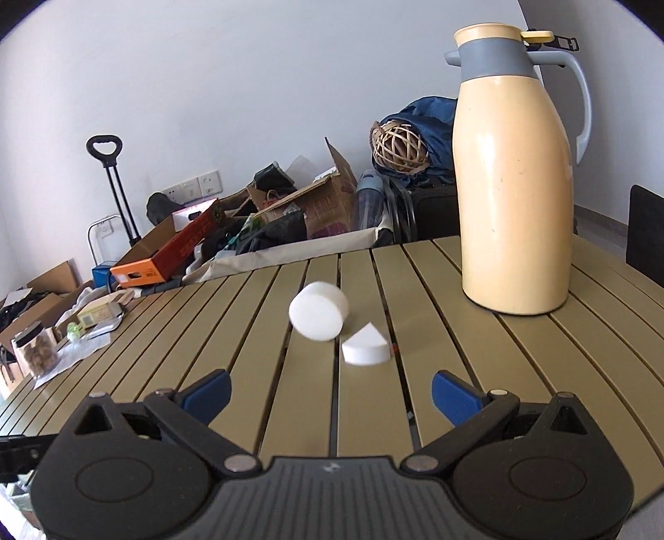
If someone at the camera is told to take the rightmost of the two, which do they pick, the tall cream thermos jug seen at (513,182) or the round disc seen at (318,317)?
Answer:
the tall cream thermos jug
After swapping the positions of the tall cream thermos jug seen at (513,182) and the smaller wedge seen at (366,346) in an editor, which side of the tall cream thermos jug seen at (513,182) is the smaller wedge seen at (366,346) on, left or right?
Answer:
right
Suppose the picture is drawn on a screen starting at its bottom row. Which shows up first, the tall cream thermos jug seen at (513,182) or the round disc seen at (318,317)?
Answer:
the round disc
